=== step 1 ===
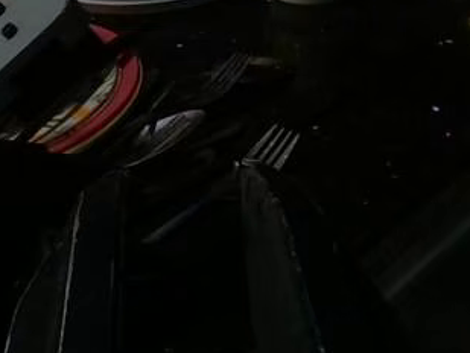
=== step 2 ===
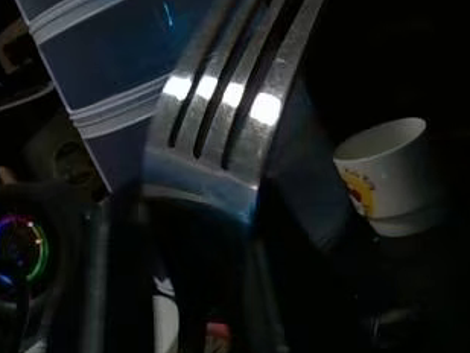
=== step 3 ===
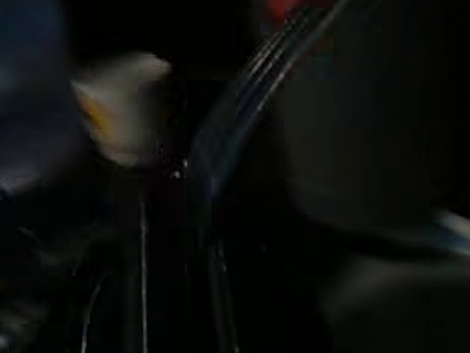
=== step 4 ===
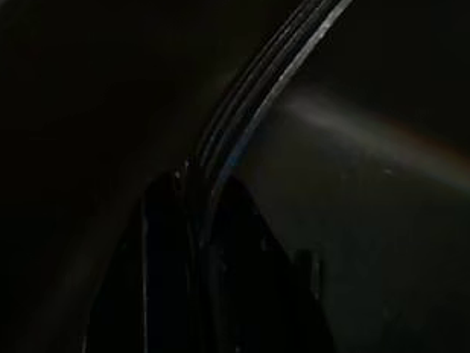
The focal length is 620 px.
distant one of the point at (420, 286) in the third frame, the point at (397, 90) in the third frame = The point at (420, 286) in the third frame.
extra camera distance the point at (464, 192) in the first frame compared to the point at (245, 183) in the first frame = 254 millimeters.
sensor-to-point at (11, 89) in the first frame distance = 196 millimeters.
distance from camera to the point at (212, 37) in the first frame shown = 488 millimeters.
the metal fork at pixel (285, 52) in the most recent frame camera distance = 97 millimeters.
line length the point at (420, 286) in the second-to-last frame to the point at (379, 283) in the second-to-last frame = 24 millimeters.
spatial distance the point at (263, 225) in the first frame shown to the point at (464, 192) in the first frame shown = 294 millimeters.
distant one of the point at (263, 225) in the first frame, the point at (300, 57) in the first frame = The point at (300, 57) in the first frame.
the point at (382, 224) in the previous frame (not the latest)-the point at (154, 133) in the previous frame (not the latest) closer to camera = The point at (382, 224) in the previous frame (not the latest).
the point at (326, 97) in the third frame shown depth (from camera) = 373 millimeters.
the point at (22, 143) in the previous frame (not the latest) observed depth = 546 millimeters.
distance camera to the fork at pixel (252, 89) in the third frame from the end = 96 millimeters.
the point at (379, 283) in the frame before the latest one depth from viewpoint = 422 millimeters.
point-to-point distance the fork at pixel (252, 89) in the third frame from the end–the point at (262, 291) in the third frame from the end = 32 millimeters.
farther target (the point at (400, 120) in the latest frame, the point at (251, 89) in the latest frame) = The point at (400, 120) in the latest frame.
